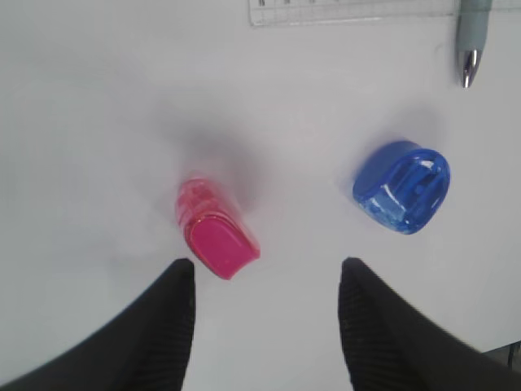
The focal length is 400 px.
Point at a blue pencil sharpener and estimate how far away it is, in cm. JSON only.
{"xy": [400, 187], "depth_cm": 17.8}
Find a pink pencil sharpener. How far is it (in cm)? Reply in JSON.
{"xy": [217, 236], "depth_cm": 14.3}
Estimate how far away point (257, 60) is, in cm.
16.1
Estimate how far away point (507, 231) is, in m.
0.224
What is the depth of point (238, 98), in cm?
16.4
